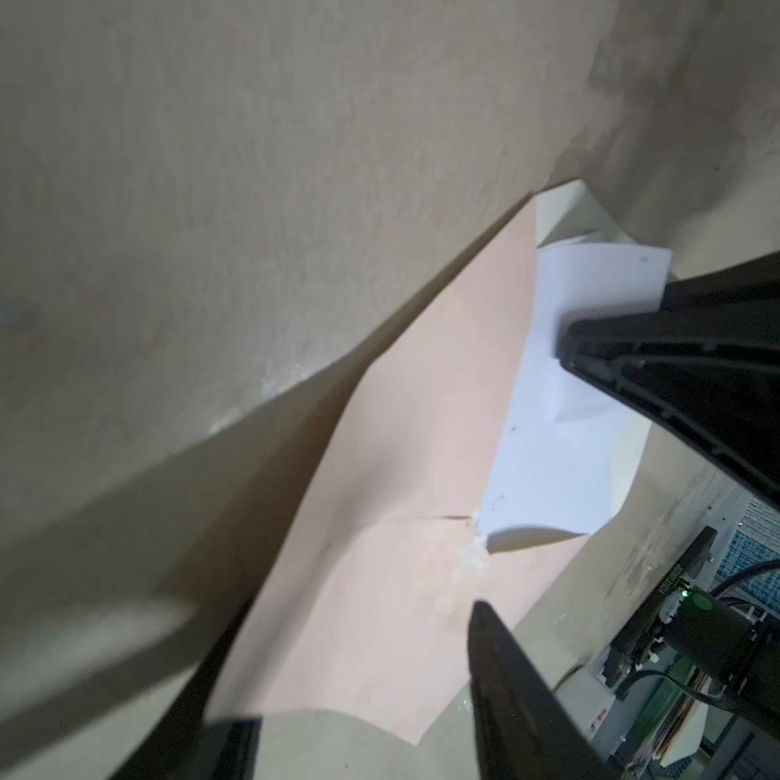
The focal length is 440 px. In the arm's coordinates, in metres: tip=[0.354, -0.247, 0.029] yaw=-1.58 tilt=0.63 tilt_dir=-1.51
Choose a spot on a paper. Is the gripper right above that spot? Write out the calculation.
Paper: pixel (550, 489)
Spot straight below the gripper: (332, 588)
Offset right in the picture ~ 0.091 m
Offset up in the picture ~ -0.014 m, after correcting for the viewing angle (in raw pixels, the point is above the landing spot)
Picture right, in the arm's axes = (cos(yaw), sin(yaw)) = (cos(-1.58), sin(-1.58)) = (-0.009, -1.000)
Picture up, in the arm's axes = (-sin(yaw), cos(yaw)) = (1.000, -0.009)
Move = offset right * picture right + offset up * picture up = 0.091 * (-0.009, -1.000) + (-0.014) * (1.000, -0.009) = (-0.015, -0.091) m
Goal = tip + move = (0.354, -0.247) + (-0.015, -0.091) = (0.339, -0.338) m
Distance to move = sqrt((-0.015)**2 + (-0.091)**2) = 0.092 m
Lined up (within 0.02 m)? 0.092 >= 0.02, so no
